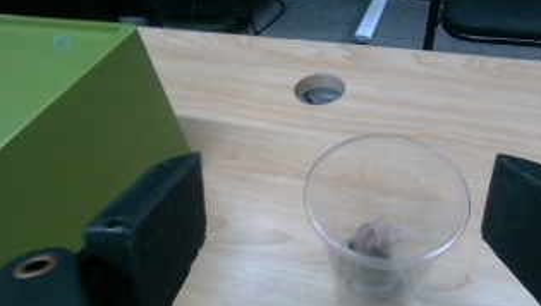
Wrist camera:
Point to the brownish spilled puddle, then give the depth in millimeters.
Can't see any brownish spilled puddle

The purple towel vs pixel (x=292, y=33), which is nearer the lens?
Not found

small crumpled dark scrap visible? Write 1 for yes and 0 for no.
1

